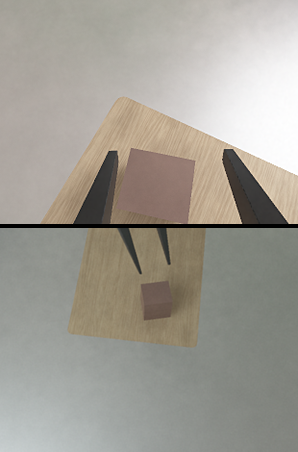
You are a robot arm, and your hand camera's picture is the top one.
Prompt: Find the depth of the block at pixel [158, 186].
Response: 9.9 inches

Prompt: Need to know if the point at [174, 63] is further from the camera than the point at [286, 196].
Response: yes

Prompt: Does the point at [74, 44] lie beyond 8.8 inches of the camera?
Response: yes

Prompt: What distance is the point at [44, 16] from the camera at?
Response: 17.3 inches

